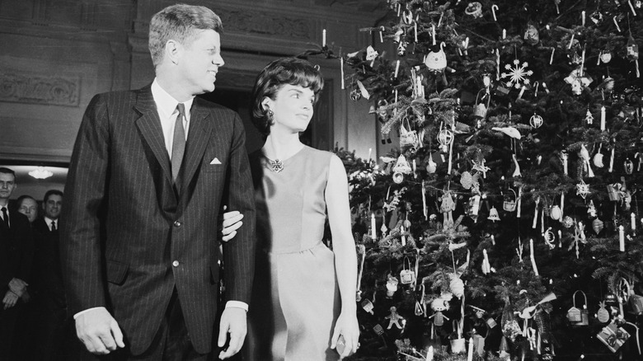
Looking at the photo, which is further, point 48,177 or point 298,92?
point 48,177

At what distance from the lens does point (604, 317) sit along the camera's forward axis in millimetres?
3076

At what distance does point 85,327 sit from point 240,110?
8.25 m

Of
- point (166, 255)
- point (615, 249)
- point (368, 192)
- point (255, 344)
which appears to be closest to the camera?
point (166, 255)

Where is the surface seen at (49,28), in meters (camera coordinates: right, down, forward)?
(-3.52, -1.97, 7.66)

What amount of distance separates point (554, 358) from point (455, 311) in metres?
0.91

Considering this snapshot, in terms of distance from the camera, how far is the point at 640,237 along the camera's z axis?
294 centimetres

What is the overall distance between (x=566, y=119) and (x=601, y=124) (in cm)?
26

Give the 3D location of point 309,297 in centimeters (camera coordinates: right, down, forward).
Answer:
(-4, 41, 209)

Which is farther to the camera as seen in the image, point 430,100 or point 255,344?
point 430,100

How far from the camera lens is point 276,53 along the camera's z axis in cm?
837

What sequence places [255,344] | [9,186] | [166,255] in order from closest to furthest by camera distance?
1. [166,255]
2. [255,344]
3. [9,186]

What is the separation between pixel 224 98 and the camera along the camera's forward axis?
970cm

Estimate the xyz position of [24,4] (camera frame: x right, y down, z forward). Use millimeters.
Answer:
(-3824, -2265, 7609)

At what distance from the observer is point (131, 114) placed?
1.71 metres

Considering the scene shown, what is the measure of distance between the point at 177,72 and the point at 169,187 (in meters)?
0.37

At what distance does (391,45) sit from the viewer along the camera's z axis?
9000 mm

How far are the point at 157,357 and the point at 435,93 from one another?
81.2 inches

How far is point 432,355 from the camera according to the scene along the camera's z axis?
9.14ft

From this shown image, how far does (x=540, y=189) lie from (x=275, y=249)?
1.59 metres

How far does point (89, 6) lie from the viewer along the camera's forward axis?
25.7 feet

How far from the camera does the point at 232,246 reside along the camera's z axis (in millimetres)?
1799

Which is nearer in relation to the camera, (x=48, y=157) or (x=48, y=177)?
(x=48, y=157)
